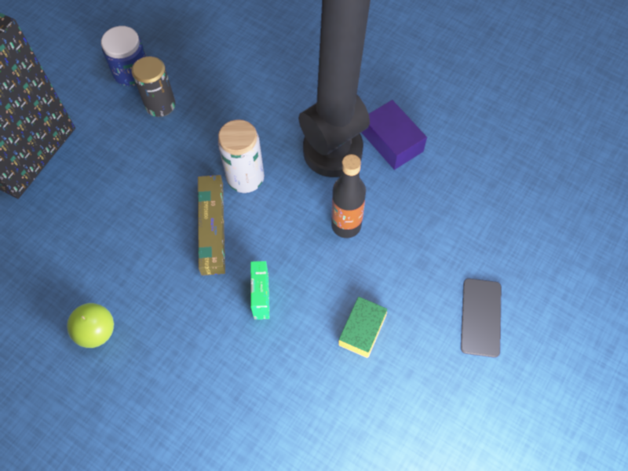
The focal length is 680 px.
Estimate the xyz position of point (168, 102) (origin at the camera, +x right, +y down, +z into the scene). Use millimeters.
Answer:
(-306, -279, 1423)

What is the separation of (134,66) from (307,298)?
58.0cm

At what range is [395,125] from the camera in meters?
1.37

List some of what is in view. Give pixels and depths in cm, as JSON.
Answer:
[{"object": "phone", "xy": [481, 318], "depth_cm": 124.4}, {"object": "sponge", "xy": [363, 326], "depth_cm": 121.0}, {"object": "jar", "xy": [122, 52], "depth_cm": 139.5}, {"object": "box", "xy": [211, 225], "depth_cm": 129.7}]

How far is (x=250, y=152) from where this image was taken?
1.25 metres

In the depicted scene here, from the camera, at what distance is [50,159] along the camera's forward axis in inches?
55.39

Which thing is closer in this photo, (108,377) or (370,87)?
(108,377)

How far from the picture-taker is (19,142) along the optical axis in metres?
1.29

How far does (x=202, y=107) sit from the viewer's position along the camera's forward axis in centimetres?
146.2

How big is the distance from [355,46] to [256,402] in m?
0.62

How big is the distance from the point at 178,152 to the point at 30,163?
291 mm

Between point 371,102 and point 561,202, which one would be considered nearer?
point 561,202

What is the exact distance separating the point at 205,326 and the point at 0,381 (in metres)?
0.37

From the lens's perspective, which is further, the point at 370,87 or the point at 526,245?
the point at 370,87

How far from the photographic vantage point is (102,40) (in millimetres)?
1409

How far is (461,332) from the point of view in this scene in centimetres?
123.8

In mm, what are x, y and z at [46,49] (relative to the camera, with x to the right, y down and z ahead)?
(-605, -422, 1535)

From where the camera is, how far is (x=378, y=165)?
4.583 ft
